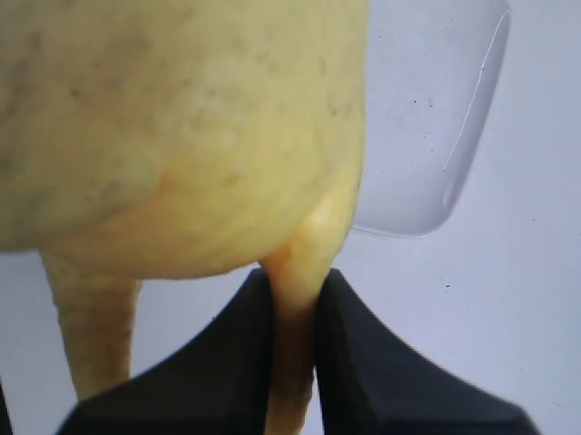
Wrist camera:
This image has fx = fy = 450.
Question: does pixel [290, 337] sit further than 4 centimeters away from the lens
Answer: Yes

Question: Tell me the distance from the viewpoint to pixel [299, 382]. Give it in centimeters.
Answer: 11.0 centimeters

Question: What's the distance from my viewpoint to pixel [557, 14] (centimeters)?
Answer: 38.8 centimeters

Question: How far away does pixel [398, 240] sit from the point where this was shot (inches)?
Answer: 13.2 inches

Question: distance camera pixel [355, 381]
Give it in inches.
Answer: 2.5 inches

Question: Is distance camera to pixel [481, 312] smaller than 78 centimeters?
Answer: Yes

